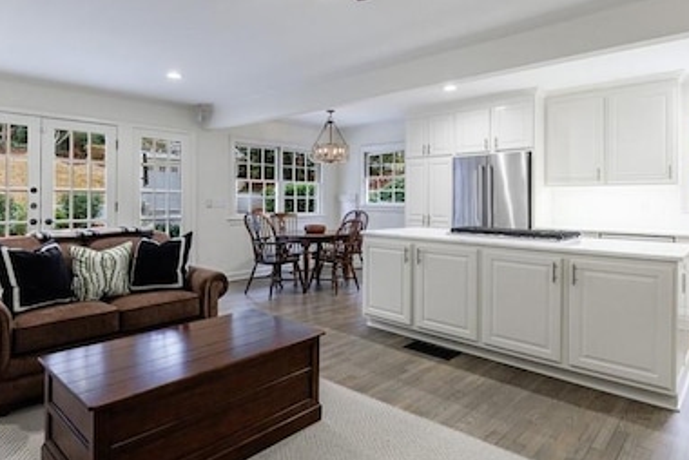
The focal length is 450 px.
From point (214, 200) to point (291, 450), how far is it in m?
4.48

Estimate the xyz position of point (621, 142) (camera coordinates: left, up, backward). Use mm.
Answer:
(-2655, 887, -4644)

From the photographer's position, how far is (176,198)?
18.9ft

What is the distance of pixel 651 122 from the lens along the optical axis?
448 cm

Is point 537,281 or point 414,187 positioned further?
point 414,187

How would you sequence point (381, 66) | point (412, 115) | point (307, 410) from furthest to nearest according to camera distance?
point (412, 115), point (381, 66), point (307, 410)

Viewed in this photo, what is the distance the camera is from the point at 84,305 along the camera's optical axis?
2.88 meters

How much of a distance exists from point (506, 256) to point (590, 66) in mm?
2011

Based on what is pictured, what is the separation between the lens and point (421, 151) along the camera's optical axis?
5.84m

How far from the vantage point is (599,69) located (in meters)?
4.17

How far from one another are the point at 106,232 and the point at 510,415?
3.12 metres

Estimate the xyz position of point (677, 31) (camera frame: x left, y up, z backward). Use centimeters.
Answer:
(-184, 113, -265)

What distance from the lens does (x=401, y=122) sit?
6943mm

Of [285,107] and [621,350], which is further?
[285,107]

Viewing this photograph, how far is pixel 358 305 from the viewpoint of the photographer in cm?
508

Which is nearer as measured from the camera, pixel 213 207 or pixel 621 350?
pixel 621 350

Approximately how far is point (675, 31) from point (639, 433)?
2175mm

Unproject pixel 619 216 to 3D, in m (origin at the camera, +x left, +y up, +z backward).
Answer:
(-2.86, 0.18, -5.10)

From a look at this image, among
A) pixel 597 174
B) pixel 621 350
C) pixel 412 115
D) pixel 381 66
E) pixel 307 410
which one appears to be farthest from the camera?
pixel 412 115

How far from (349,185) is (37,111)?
15.7 feet

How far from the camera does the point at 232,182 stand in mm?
6368

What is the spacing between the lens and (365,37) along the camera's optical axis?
336 cm

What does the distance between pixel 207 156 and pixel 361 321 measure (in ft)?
10.4
